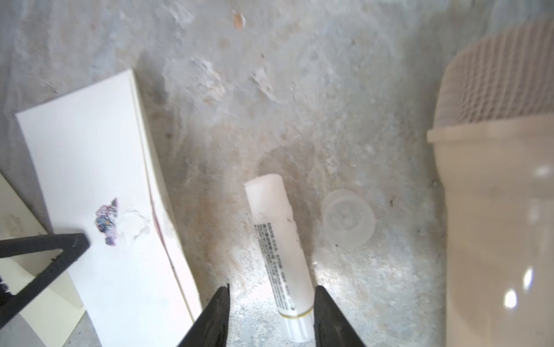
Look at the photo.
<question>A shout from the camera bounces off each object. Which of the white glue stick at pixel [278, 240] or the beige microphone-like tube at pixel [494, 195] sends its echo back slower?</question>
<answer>the white glue stick</answer>
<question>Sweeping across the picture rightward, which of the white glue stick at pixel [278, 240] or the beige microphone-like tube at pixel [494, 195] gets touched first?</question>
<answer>the white glue stick</answer>
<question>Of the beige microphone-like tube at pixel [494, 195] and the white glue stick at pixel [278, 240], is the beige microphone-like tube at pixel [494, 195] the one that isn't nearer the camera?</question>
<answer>no</answer>
